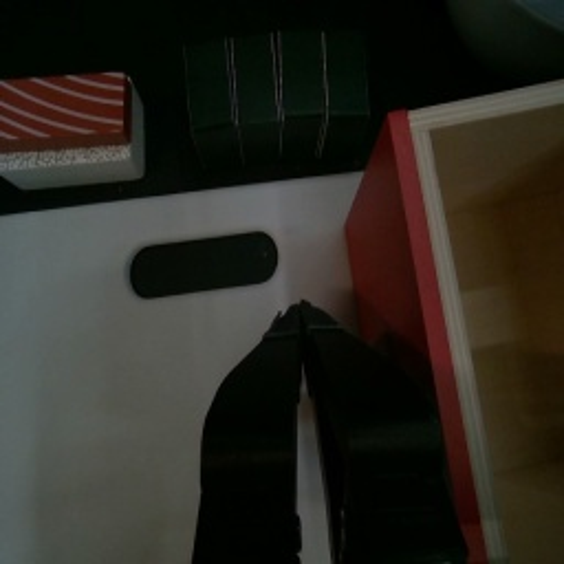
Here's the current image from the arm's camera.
The white board at (111, 331) lies at a distance from the surface at (179, 111) of about 10.6 cm.
The surface at (465, 243) lies at a distance from the surface at (223, 203) of about 14.0 cm.
Comparing how far the surface at (179, 111) and the surface at (49, 155) are from the camera, the farther is the surface at (179, 111).
Looking through the camera, the surface at (223, 203) is about 20.2 cm away.
The z-distance from the camera to the white board at (111, 331) is 19.1 cm.
The camera sees the surface at (153, 287) at a depth of 19.5 cm.
